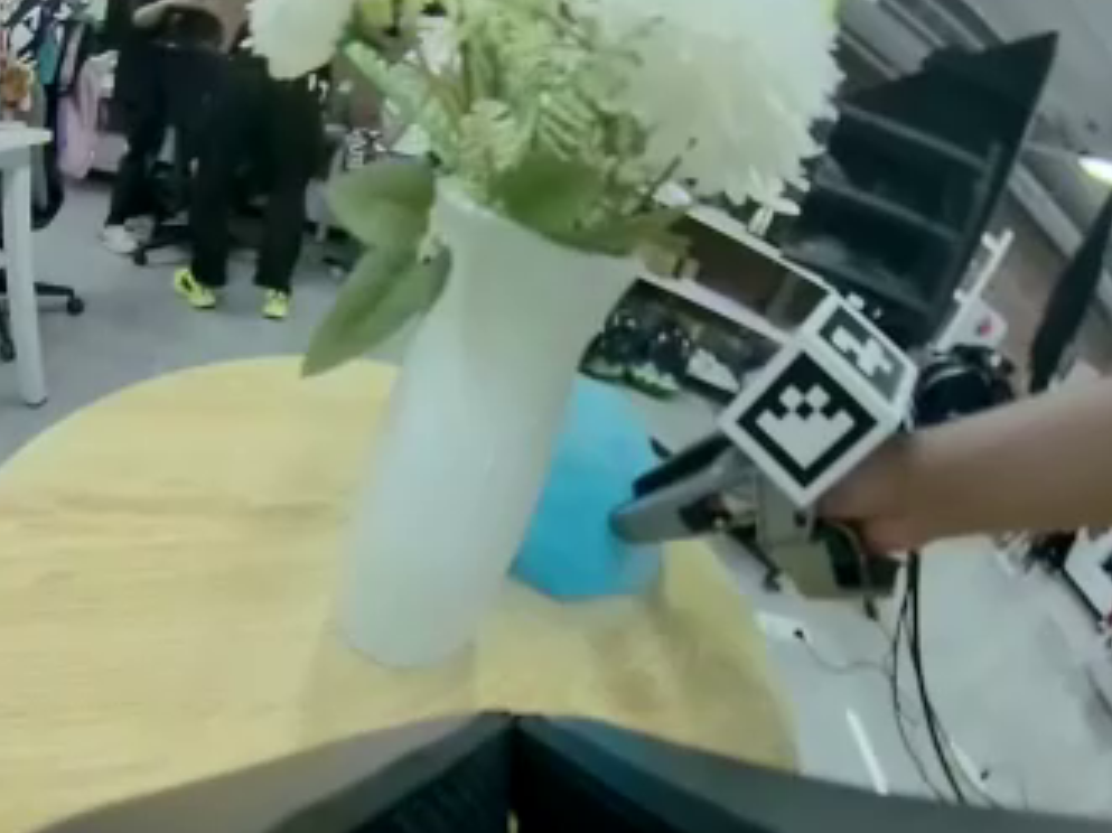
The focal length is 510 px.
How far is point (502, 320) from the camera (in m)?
0.167
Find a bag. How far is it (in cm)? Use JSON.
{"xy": [582, 539], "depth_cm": 34.1}
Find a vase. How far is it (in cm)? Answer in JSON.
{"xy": [448, 438], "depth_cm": 19.4}
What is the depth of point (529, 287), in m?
0.157
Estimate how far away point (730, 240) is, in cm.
285.9
